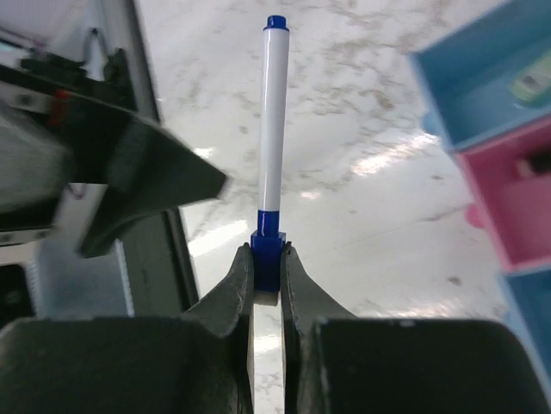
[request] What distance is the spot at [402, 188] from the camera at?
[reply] about 0.295 metres
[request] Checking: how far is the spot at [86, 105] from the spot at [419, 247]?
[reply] about 0.263 metres
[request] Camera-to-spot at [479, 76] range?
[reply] about 0.261 metres
